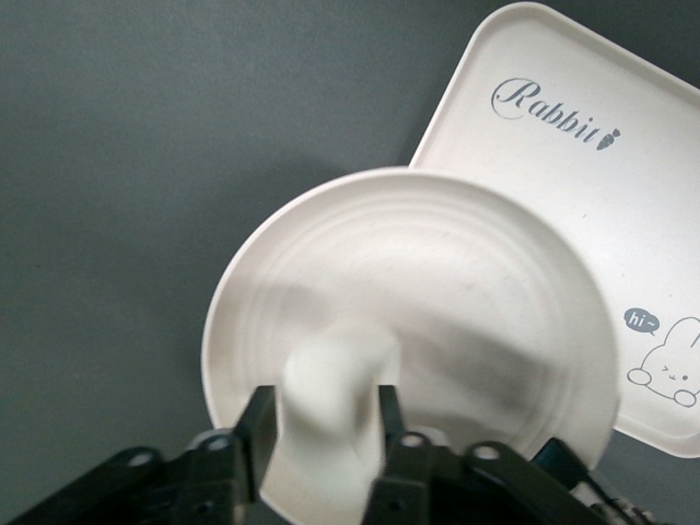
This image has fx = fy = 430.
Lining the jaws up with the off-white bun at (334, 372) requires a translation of 0.1 cm right and 1.2 cm up.
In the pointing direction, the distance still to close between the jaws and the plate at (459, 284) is 5.9 cm.
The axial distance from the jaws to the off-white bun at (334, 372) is 3.0 cm.
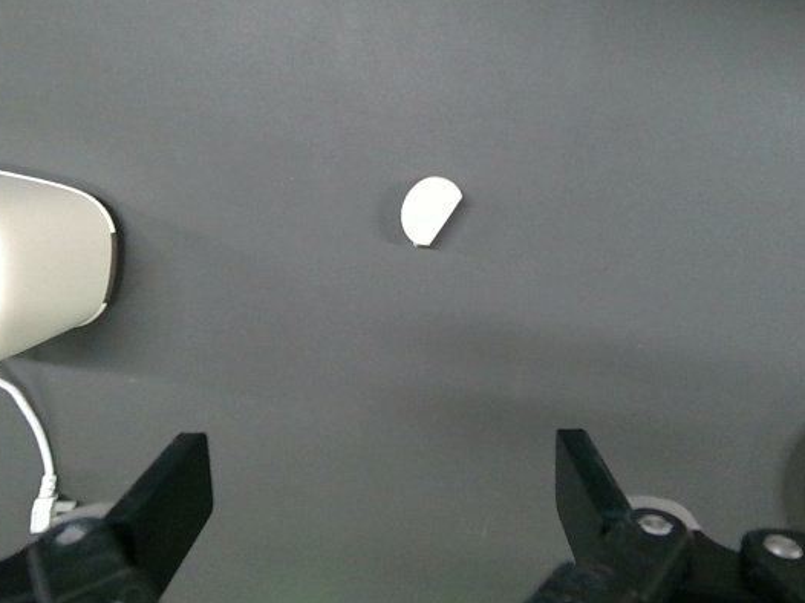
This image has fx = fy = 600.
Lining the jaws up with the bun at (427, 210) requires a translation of 1.4 cm right and 6.1 cm up.
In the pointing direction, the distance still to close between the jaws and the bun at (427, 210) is 37.2 cm.
